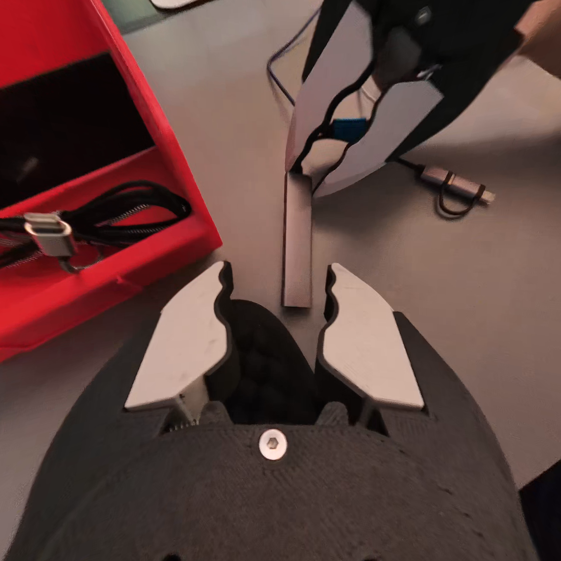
> is the spot at (239, 402) behind the spot at (248, 51) depth-wise
Return a boolean.
false
> The spot at (386, 243) is how far from the camera?
about 190 millimetres
> Given the spot at (243, 280) and the spot at (181, 342), return the one farther from the camera.
the spot at (243, 280)
